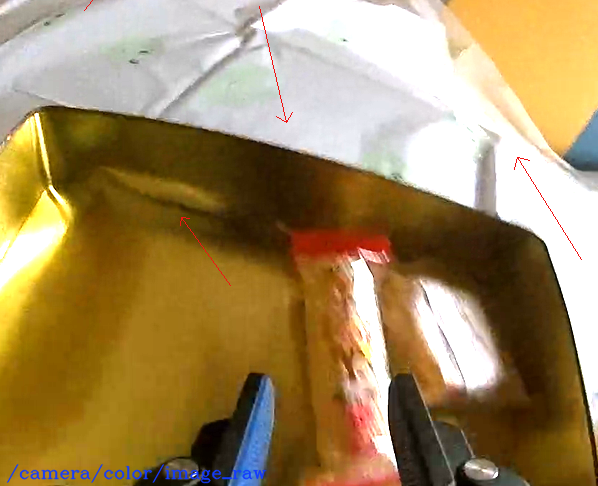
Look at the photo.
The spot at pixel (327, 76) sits 33.8 cm from the camera.
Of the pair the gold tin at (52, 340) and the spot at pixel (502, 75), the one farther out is the spot at pixel (502, 75).
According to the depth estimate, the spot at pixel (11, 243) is 18.4 cm from the camera.
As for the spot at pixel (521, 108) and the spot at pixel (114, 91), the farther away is the spot at pixel (521, 108).
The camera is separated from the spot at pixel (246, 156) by 20.1 cm.
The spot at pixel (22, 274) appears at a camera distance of 17.8 cm.
